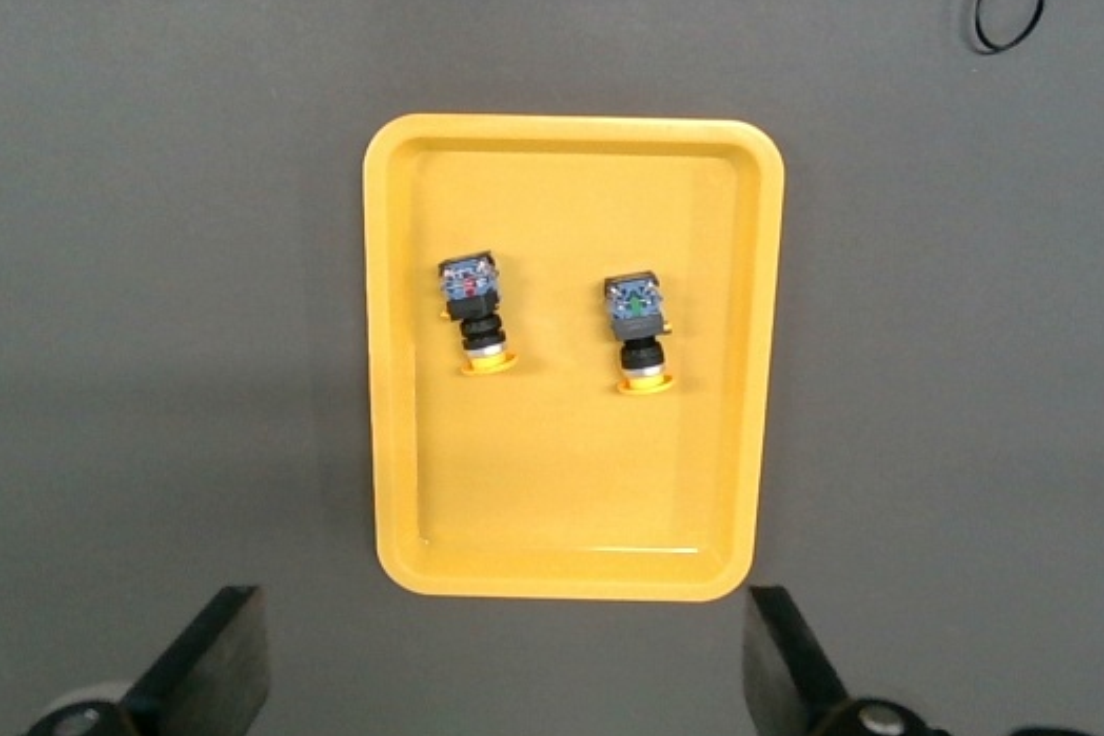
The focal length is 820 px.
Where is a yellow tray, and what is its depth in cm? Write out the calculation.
Pixel: (572, 494)
Opposite edges: (562, 597), (574, 116)
Size in pixels = sqrt((574 - 562)^2 + (597 - 116)^2) = 481 px
Actual size ≈ 33.7 cm
Distance = focal length * actual size / size in pixels = 820 * 33.7 / 481 = 57.5 cm
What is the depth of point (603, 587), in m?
0.590
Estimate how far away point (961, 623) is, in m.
0.612
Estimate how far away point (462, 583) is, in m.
0.591
